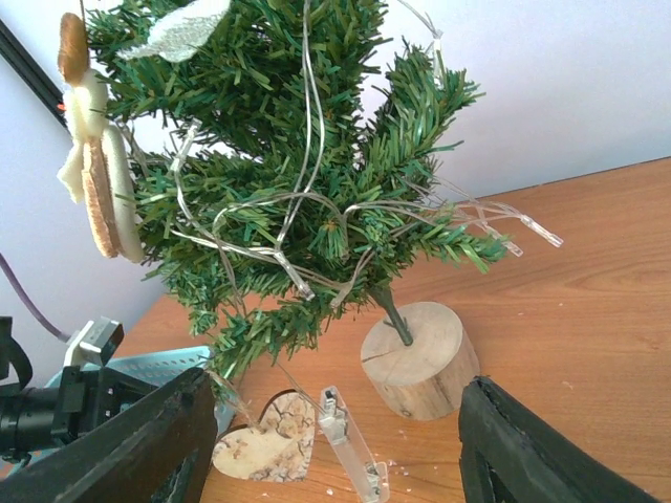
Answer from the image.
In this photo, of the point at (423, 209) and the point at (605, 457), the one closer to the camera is the point at (423, 209).
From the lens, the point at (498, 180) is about 58.3cm away.
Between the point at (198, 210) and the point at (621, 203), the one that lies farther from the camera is the point at (621, 203).
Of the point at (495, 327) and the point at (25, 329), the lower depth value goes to the point at (495, 327).
